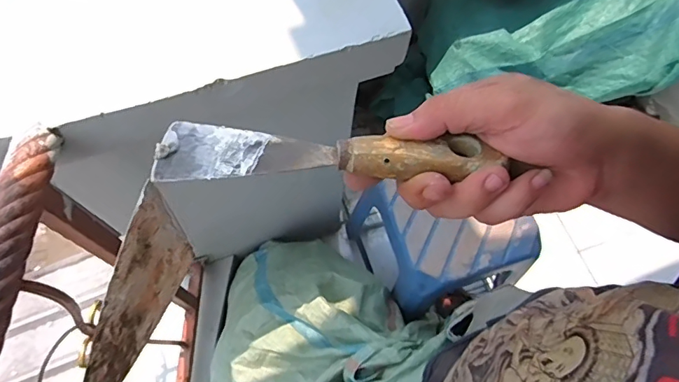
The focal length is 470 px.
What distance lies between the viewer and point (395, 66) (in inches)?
25.13

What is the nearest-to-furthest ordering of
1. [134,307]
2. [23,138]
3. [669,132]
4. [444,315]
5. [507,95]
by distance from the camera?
1. [507,95]
2. [134,307]
3. [669,132]
4. [23,138]
5. [444,315]

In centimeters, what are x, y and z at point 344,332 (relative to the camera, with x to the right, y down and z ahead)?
(0.9, 27.5, 94.2)

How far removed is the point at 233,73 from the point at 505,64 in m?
0.88

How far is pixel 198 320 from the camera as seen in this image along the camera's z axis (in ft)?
3.81

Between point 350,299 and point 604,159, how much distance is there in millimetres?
787

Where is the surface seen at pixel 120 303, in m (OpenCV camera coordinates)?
(-0.106, 0.054, 0.230)

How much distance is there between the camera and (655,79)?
1262 millimetres

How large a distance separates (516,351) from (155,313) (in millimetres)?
267

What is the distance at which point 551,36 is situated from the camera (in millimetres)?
1230

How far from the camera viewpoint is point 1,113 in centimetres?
50.7

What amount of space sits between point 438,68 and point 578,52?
39.2 cm

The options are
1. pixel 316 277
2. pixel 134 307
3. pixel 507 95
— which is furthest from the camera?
pixel 316 277

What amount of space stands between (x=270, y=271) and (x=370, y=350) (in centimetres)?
33.0

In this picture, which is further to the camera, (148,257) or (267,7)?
(267,7)

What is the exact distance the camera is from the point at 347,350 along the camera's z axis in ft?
3.06

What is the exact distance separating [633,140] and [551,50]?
1.12 metres

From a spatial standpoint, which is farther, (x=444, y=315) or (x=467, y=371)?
(x=444, y=315)

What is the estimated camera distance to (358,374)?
2.841 ft

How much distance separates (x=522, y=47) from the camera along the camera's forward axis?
46.30 inches

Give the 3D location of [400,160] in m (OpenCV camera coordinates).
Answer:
(0.031, -0.016, 0.235)

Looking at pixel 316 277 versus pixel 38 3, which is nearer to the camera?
pixel 38 3

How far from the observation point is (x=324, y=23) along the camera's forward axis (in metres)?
0.56
